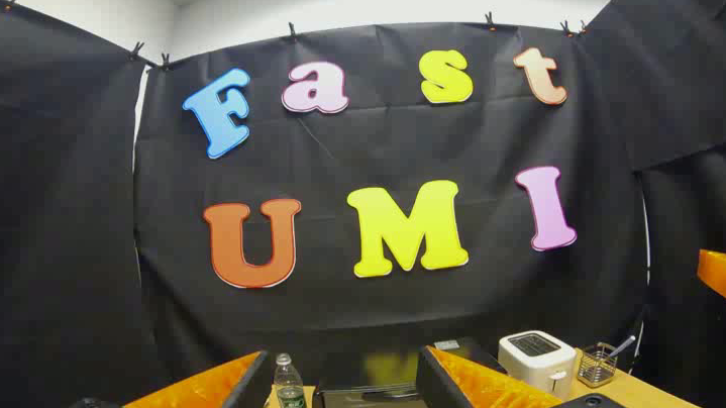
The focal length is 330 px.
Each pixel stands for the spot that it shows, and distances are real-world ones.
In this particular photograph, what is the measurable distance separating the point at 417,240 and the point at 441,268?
0.111 meters

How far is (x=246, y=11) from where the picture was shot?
142.6cm

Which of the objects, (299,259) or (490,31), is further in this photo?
(490,31)

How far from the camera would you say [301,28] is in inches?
41.37

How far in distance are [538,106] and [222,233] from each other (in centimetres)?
113.5

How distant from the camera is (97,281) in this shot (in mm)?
653

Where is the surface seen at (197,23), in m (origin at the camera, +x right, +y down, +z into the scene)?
(-0.962, -1.235, 1.449)

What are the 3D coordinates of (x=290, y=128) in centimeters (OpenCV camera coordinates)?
(-22.2, -26.5, 95.4)

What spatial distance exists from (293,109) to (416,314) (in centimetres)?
78.8

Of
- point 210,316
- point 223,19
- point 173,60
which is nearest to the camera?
point 210,316

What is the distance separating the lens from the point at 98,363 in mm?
558

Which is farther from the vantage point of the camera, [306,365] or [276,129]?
[276,129]

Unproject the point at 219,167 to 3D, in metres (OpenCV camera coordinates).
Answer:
(-0.444, -0.133, 0.927)

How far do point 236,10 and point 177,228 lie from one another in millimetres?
1475

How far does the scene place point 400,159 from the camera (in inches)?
37.61

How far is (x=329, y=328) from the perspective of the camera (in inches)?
32.56

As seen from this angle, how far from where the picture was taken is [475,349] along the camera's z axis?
21.01 inches

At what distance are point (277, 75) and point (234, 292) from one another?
803 millimetres

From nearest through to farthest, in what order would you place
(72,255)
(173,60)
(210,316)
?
(72,255) < (210,316) < (173,60)

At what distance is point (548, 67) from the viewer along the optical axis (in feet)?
3.194

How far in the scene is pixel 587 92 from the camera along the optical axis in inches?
36.17

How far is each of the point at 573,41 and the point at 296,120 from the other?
120.3 cm

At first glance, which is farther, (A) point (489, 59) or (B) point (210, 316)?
(A) point (489, 59)
